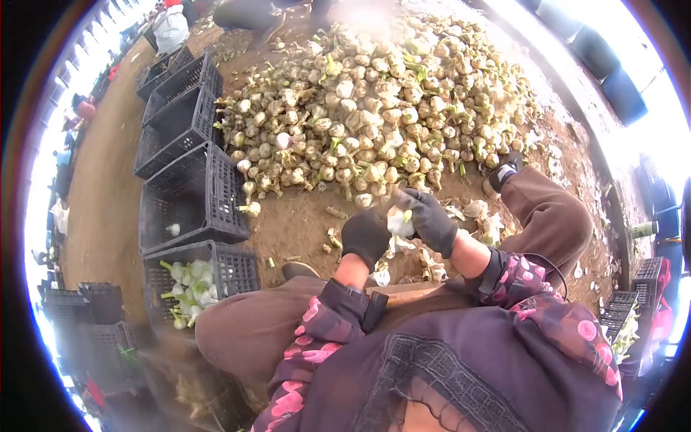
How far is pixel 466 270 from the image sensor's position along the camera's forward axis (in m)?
0.321

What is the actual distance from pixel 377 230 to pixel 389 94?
1.622ft

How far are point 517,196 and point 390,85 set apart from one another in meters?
0.491

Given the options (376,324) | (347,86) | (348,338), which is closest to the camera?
(348,338)

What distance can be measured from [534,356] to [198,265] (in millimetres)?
925

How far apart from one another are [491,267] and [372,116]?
0.540 metres

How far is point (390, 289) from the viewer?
2.104 feet

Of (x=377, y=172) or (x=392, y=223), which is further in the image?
(x=377, y=172)

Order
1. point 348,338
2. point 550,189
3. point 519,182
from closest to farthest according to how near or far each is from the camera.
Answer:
point 348,338 → point 550,189 → point 519,182

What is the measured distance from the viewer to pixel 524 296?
26.1 cm

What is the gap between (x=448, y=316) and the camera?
21.0 centimetres

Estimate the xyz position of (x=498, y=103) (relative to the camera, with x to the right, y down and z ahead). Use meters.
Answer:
(0.530, -0.460, 0.640)

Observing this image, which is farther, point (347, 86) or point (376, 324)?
point (347, 86)

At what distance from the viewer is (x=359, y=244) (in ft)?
1.185

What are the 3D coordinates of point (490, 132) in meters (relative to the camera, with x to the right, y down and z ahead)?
(0.449, -0.313, 0.628)

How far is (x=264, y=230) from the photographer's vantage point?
723mm

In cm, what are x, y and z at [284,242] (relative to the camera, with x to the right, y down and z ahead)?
(-25.6, 6.4, 70.9)

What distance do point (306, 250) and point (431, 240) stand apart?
1.553ft

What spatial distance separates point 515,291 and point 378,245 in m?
0.239

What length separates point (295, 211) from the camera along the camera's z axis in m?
0.726

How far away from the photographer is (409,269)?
681 mm

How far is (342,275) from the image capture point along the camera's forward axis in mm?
348

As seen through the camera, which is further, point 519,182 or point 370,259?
point 519,182
